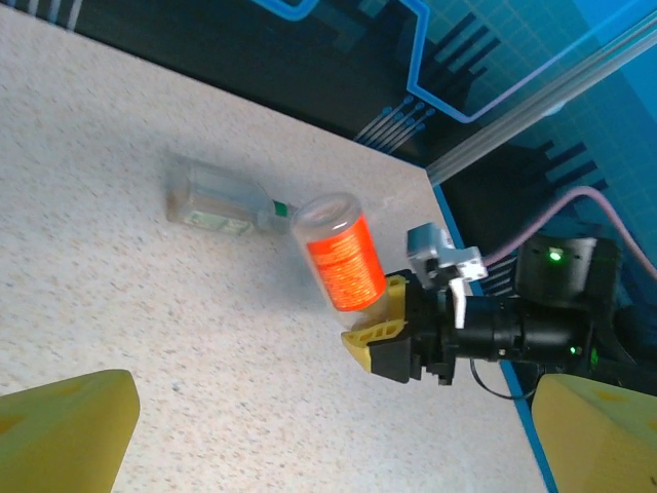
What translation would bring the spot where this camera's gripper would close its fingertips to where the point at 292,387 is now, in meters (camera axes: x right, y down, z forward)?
(-0.043, 0.127, 0.360)

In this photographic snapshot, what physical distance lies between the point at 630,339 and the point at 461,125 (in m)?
0.652

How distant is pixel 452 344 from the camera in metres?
0.319

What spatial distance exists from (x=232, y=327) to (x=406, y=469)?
292 millimetres

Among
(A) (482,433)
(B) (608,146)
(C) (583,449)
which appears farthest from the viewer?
(B) (608,146)

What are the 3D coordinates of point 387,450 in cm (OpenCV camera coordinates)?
(7.5, 25.9, 50.2)

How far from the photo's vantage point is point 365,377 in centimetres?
53.3

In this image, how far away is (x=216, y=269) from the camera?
17.95 inches

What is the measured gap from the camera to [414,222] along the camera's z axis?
0.810 metres

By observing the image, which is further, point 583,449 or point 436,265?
point 436,265

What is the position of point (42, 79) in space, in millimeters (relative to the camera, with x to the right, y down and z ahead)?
(-302, -175, 417)

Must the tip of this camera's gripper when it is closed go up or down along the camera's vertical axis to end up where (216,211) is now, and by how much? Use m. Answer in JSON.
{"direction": "up", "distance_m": 0.072}

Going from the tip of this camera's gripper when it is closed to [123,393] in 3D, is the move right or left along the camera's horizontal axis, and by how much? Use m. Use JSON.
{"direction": "left", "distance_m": 0.047}

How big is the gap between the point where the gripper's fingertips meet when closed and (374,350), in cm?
25.3

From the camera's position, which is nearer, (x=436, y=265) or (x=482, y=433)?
(x=436, y=265)

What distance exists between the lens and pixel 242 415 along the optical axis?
1.315ft

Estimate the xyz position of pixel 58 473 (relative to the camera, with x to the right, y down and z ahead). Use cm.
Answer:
(-4.7, 4.0, 6.9)

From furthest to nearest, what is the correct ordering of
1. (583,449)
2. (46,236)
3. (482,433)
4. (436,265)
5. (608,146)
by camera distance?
(608,146) > (482,433) > (46,236) > (436,265) > (583,449)

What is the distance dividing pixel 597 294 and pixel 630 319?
0.040m

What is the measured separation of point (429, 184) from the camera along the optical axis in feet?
3.082

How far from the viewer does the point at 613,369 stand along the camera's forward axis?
0.962ft

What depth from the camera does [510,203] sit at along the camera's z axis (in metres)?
0.865

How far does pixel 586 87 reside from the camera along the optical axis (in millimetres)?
762

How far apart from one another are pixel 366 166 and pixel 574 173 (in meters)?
0.407

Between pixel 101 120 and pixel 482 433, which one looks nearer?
pixel 101 120

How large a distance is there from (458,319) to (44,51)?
0.510m

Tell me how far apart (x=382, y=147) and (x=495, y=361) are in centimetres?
59.8
